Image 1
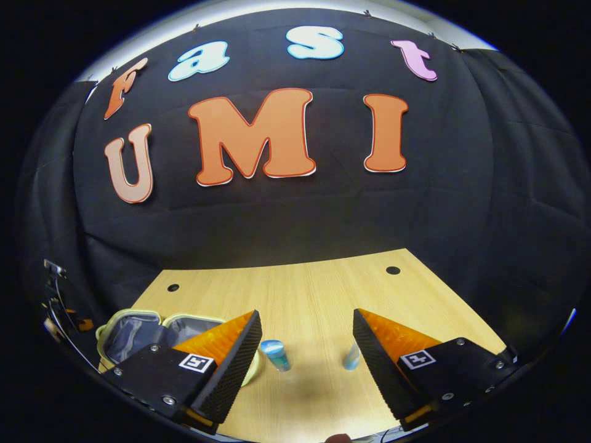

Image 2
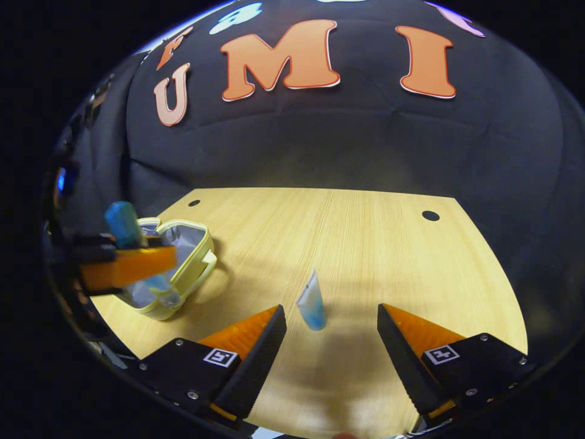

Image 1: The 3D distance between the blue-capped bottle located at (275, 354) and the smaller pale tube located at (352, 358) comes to fifteen centimetres.
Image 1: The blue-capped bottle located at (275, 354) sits twenty-six centimetres from the camera.
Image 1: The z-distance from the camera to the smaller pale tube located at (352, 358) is twenty-nine centimetres.
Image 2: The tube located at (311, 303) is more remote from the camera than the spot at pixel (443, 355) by sixteen centimetres.
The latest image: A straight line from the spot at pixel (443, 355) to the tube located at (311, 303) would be seventeen centimetres long.
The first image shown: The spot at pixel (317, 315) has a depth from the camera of forty-seven centimetres.
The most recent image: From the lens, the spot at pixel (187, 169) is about seventy-four centimetres away.
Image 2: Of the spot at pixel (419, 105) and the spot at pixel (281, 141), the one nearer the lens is the spot at pixel (419, 105).
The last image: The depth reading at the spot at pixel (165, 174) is seventy-nine centimetres.
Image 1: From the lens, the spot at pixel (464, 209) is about sixty-three centimetres away.
